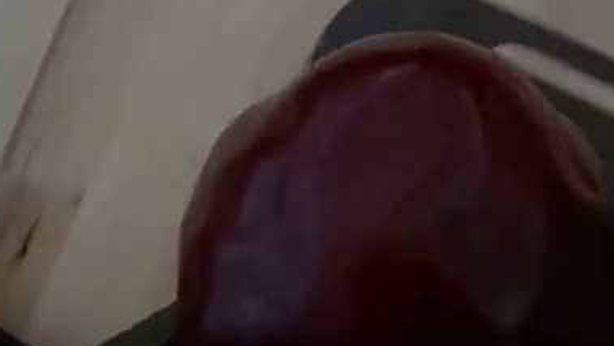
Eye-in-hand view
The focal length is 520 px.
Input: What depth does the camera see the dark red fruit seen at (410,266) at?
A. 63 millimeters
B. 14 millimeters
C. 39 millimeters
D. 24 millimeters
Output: A.
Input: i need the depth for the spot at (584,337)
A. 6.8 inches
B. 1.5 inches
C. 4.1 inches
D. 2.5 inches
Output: D.
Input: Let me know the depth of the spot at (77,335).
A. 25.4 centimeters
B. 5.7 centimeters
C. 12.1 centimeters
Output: A.
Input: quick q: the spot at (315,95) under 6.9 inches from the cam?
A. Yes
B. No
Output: A.
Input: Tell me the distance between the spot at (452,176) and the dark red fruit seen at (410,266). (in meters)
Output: 0.012 meters.
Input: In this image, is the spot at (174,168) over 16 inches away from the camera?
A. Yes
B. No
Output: B.
